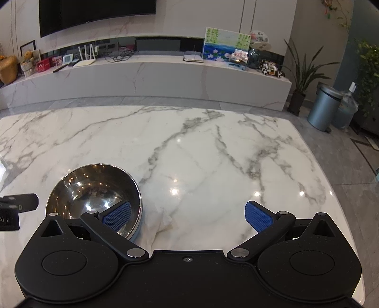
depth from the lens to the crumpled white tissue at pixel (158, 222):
24.7 cm
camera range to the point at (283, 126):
48.0 cm
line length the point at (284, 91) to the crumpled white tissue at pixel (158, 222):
153.5 cm
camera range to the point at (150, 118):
43.7 cm
